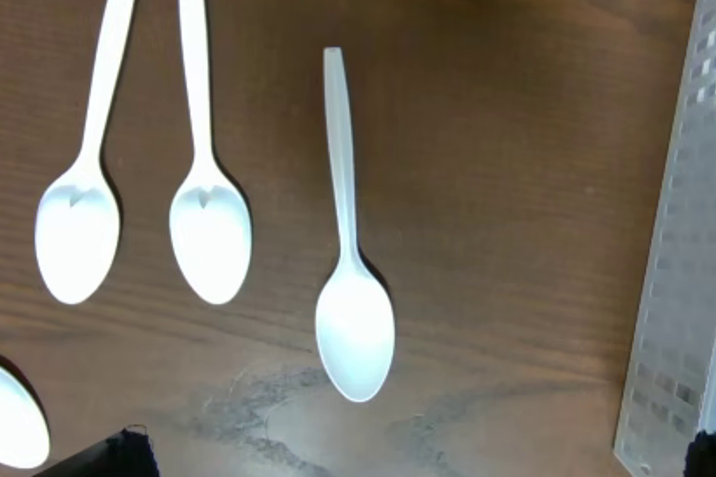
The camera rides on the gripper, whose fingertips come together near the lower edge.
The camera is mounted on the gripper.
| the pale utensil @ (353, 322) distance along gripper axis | 167 millimetres. |
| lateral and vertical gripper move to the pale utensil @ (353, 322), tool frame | 30 millimetres left / 77 millimetres down. |
